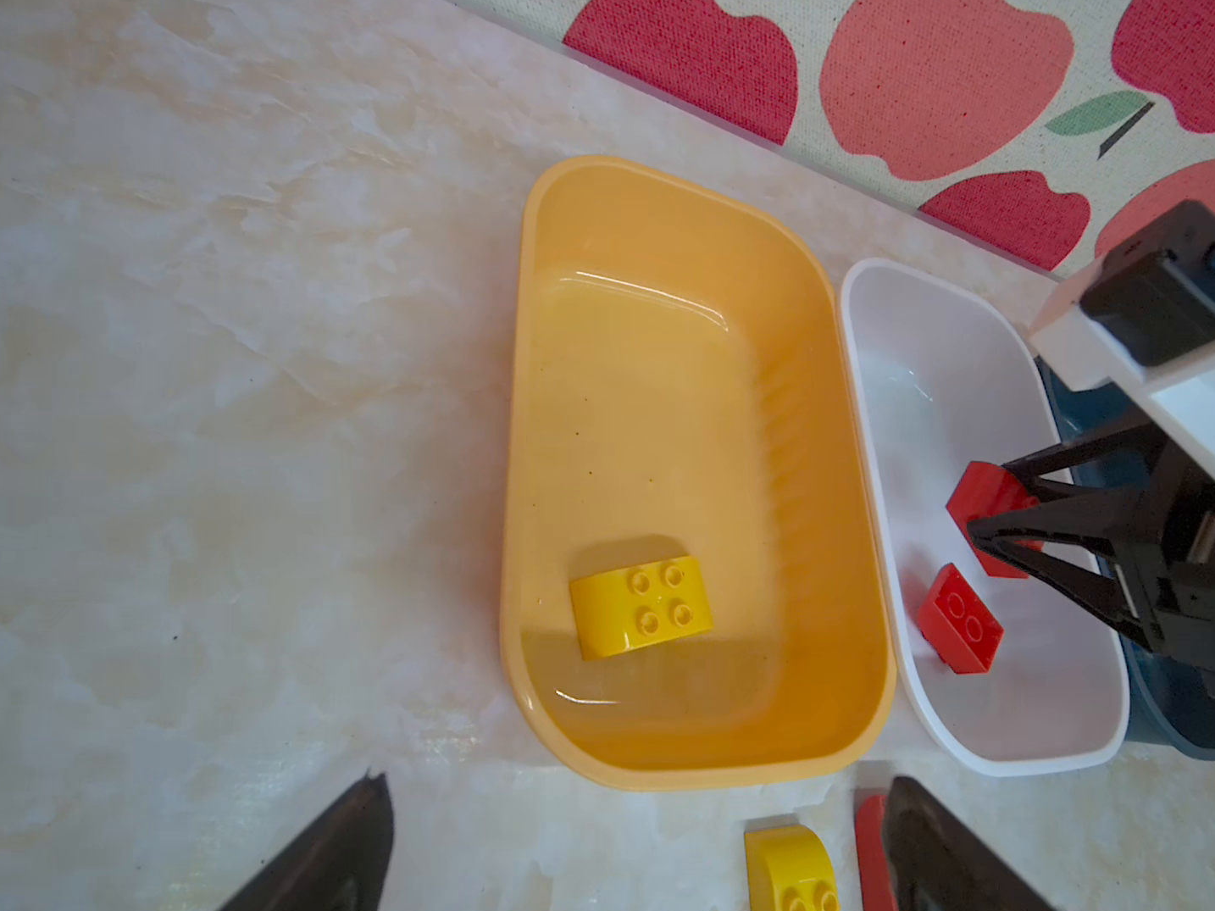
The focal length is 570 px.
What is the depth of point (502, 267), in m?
0.30
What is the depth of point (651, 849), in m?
0.24
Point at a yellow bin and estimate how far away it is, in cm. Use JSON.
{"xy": [685, 420], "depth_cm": 30.7}
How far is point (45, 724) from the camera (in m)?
0.18
